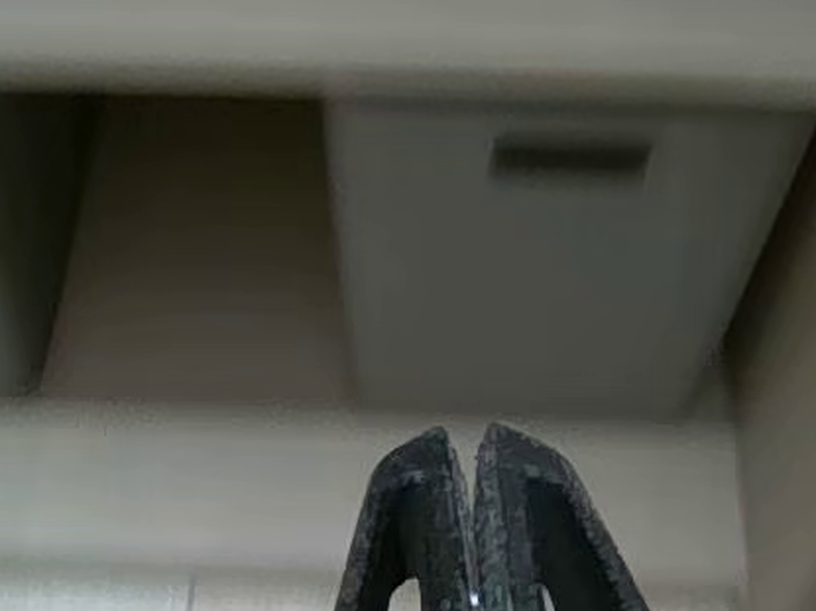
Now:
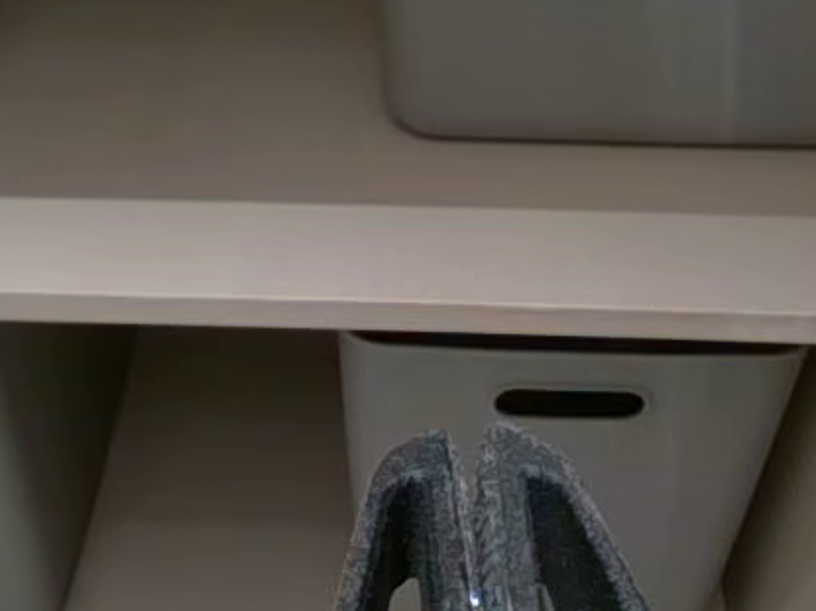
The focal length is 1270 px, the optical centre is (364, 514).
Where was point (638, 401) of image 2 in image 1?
[642, 154]
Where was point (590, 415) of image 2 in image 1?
[592, 169]
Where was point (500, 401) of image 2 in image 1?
[494, 159]
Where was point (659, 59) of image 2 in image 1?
out of view
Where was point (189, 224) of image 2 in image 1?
out of view
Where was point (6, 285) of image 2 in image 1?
out of view
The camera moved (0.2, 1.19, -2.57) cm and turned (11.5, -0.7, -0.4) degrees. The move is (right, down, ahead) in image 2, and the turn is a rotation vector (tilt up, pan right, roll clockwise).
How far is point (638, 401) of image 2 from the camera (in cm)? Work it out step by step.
Same point in image 1: (642, 154)
Lens distortion: small
Corrected for the turn = (642, 154) rotated by (-11.5, 0.7, 0.4) degrees = (650, 419)
Parallax in y = 419 − 401 = 18 px
Pixels from centre = 419 − 514 = -95 px
Depth = (focal length × move down − pixels from centre × move ahead) ÷ parallax = (1270 × 1.19 − (-95) × (-2.57)) ÷ 18 = (1511.3 − 244.15) ÷ 18 = 1267.15 ÷ 18 = 70.4 cm
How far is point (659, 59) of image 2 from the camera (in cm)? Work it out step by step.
Same point in image 1: out of view, so can't triangulate
Depth ≈ 54.3 cm
